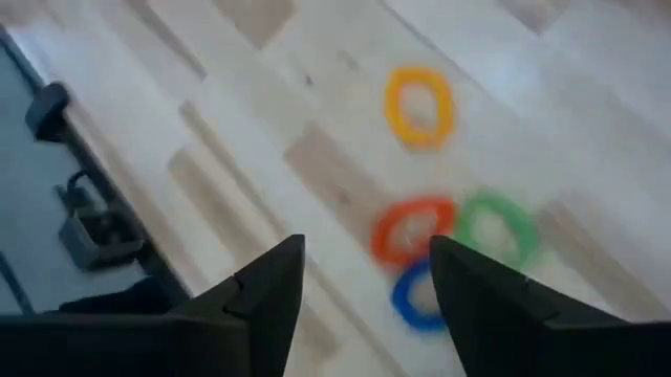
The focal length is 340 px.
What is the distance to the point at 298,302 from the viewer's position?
95 mm

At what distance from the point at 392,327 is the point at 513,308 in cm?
18.5

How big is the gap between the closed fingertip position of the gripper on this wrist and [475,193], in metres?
0.140

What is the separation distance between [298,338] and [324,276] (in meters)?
0.052

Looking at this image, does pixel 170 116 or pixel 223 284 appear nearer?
pixel 223 284

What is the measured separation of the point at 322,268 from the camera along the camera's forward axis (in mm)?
252

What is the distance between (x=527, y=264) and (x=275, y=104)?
0.211m

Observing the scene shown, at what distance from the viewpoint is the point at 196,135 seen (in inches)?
11.46

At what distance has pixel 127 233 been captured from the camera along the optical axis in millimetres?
297

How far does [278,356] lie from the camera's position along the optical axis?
0.255ft

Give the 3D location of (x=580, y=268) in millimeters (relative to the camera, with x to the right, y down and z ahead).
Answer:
(147, 47, 203)

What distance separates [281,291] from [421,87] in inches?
7.77

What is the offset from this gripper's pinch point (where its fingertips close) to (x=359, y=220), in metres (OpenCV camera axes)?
(0.006, 0.003, 0.136)

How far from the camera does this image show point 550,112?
0.690ft

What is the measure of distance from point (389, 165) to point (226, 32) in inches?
7.08

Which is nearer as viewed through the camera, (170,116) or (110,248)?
(110,248)

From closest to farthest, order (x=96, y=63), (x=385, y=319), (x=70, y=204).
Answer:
(x=385, y=319)
(x=70, y=204)
(x=96, y=63)

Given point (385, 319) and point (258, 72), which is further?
point (258, 72)

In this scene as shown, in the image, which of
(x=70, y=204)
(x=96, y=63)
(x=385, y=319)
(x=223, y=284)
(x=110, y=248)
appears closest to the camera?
(x=223, y=284)

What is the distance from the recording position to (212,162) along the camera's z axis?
28.5 cm

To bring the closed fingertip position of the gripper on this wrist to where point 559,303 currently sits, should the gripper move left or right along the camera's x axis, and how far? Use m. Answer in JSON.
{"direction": "right", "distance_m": 0.031}

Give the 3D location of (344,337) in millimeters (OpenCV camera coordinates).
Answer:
(6, 106, 245)

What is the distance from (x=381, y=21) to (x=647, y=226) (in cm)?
21.1

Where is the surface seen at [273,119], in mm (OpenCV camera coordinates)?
(-50, -56, 269)

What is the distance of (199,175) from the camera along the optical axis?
11.34 inches

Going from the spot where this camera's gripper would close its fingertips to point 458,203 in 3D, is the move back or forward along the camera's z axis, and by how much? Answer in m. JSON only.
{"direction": "forward", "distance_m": 0.115}

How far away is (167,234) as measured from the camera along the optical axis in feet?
0.970
